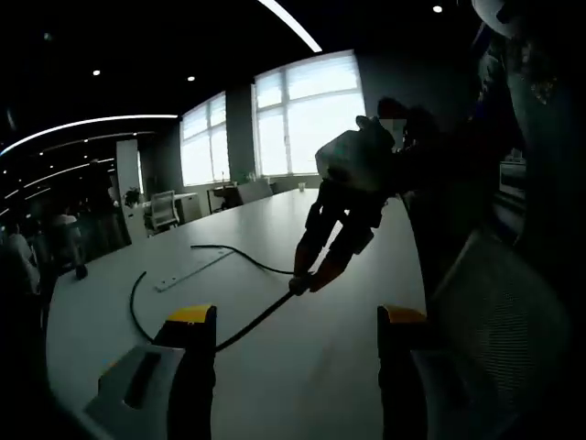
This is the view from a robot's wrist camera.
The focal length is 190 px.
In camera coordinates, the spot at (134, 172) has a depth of 4.48 metres.
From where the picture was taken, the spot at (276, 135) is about 2.91 metres away.
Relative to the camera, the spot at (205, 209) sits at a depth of 4.24 metres.
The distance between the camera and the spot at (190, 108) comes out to 3.86 metres.
